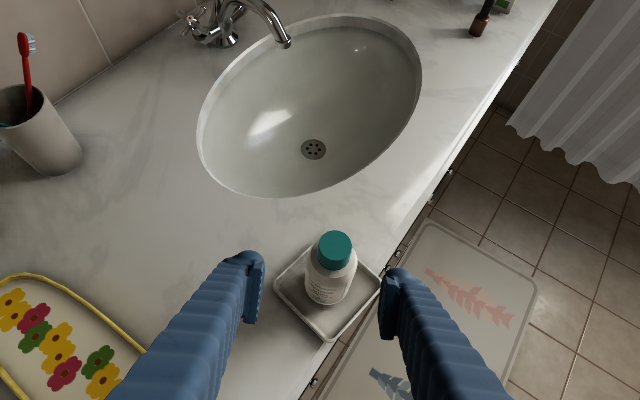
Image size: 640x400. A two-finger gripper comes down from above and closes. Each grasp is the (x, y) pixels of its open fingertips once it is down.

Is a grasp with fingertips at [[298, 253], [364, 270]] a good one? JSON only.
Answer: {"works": true}

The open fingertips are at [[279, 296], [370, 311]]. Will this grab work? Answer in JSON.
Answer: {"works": false, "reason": "misses"}

